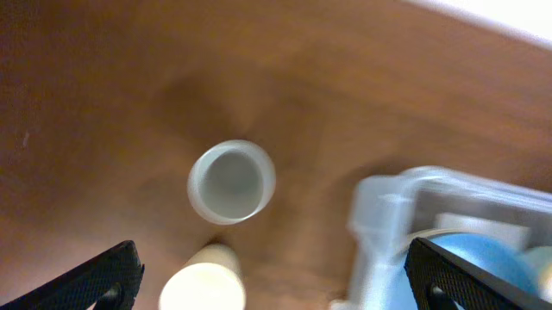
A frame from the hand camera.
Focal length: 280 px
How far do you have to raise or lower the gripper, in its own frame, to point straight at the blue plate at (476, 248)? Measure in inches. It's 6.7 in down in the gripper's frame.
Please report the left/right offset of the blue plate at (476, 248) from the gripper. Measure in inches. About 9.3 in right, I think.
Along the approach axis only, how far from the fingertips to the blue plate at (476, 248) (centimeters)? Estimated 17.5 cm.
